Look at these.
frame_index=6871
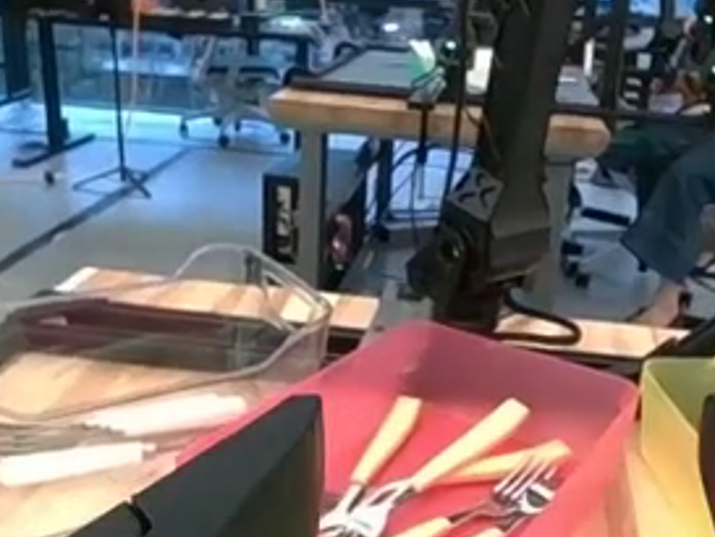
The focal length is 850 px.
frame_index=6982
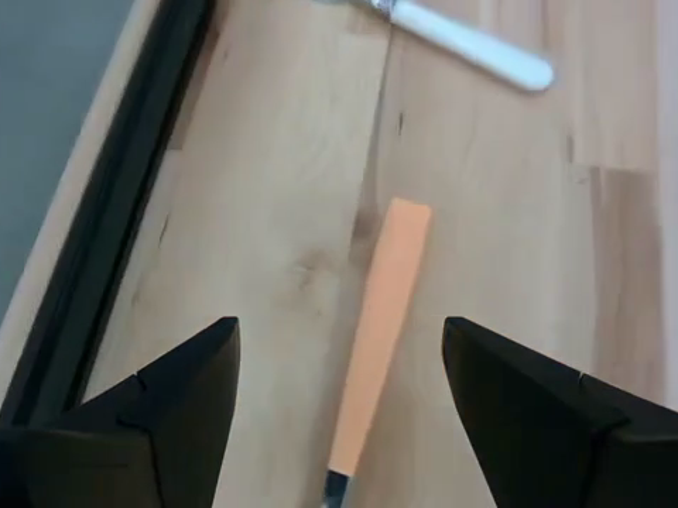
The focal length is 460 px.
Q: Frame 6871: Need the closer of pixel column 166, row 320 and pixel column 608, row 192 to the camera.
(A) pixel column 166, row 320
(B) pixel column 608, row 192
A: (A)
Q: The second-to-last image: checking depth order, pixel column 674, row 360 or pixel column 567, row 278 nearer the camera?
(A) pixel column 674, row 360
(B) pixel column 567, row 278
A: (A)
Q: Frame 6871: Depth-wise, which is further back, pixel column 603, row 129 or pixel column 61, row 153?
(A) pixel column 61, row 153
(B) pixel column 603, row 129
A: (A)
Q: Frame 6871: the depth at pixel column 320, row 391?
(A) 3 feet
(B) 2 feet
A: (B)
